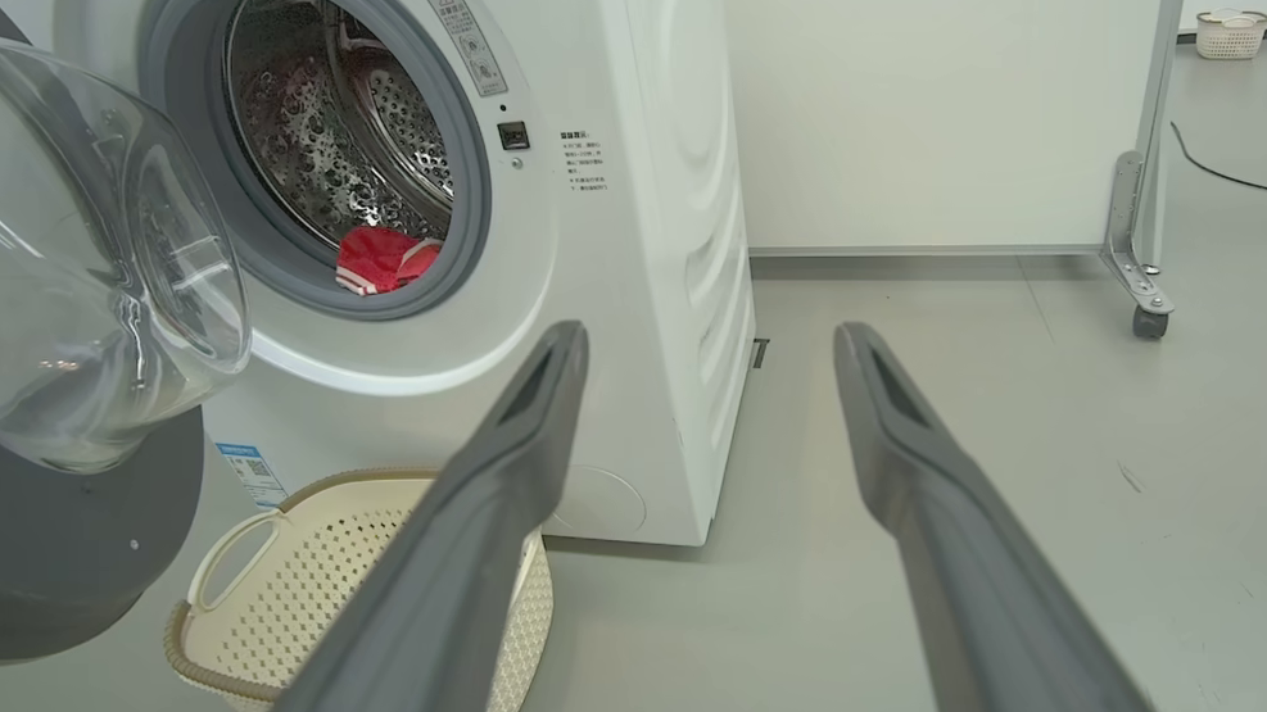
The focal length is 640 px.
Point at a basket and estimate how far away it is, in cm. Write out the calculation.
Pixel: (1230, 28)
Endpoints: (1197, 33), (1263, 33)
Size in pixels = 1263 - 1197 = 66 px
Physical size ≈ 20.8 cm
Distance from the camera = focal length × physical size / size in pixels = 640 × 20.8 / 66 = 201.7 cm
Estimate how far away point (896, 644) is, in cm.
57.5
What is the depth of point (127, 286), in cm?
38.6
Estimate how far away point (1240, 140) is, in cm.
150.6
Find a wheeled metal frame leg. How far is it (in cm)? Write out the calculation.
Pixel: (1150, 317)
Endpoints: (1115, 169), (1148, 338)
Size in pixels = √((1148 - 1115)² + (338 - 169)²) = 172 px
Physical size ≈ 25.9 cm
Distance from the camera = focal length × physical size / size in pixels = 640 × 25.9 / 172 = 96.4 cm
